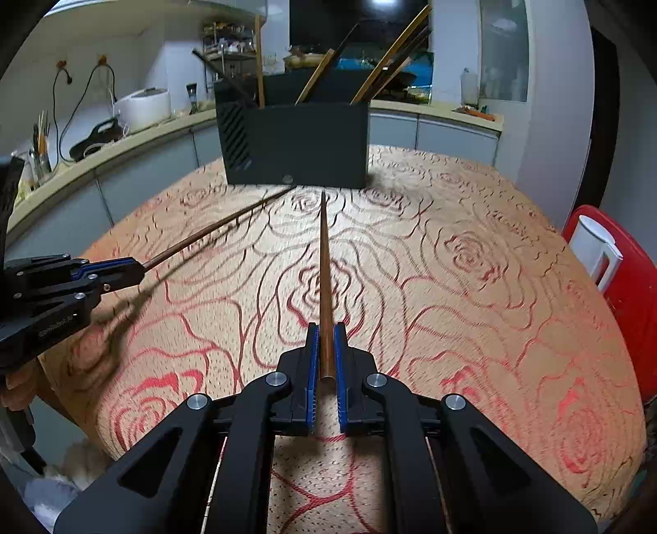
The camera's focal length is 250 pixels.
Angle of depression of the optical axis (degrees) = 39
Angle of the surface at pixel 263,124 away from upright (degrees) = 2
